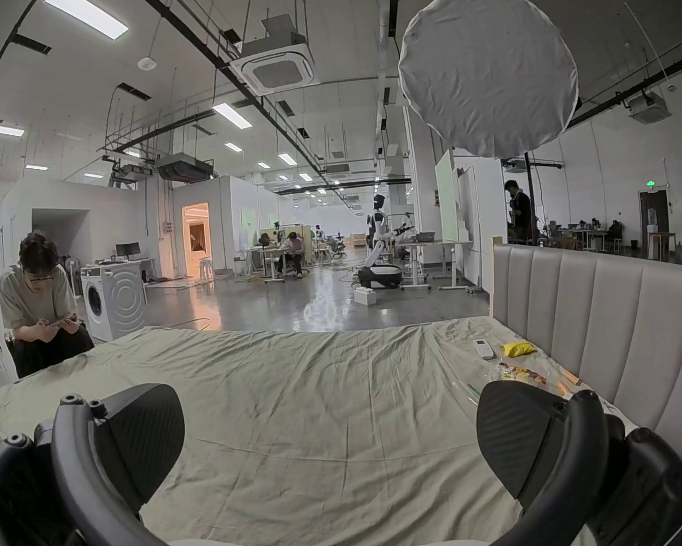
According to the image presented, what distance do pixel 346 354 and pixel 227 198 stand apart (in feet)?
23.76

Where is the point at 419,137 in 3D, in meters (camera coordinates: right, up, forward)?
(1.948, 3.276, 5.679)

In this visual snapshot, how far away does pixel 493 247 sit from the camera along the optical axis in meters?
1.09

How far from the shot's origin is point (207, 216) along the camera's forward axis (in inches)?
280.26

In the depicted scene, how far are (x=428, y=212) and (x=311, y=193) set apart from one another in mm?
3715

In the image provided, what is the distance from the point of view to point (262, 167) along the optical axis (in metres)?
7.72

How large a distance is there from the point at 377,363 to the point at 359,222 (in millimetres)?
7042

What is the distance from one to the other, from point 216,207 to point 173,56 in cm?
438.5

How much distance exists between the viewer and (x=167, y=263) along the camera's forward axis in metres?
6.82

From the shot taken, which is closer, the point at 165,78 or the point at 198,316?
the point at 198,316

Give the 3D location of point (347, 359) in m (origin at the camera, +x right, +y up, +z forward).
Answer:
(0.025, -0.311, 0.916)

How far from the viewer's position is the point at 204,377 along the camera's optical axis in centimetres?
78.2

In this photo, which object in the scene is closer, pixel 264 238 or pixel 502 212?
pixel 502 212

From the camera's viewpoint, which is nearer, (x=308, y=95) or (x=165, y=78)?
(x=165, y=78)

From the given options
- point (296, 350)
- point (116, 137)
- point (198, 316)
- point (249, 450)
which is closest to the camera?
point (249, 450)

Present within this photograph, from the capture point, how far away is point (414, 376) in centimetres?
75.0

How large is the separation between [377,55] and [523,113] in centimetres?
575.3

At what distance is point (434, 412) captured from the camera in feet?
1.86

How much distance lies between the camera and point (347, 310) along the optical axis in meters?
3.24

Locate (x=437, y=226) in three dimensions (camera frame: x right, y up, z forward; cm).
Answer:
(220.5, 102.9, 567.3)

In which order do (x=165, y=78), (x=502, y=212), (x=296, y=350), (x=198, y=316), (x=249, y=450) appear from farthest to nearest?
1. (x=165, y=78)
2. (x=198, y=316)
3. (x=502, y=212)
4. (x=296, y=350)
5. (x=249, y=450)

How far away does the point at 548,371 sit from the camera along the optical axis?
59.1 cm

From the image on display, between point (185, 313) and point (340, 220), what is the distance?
5.27 meters
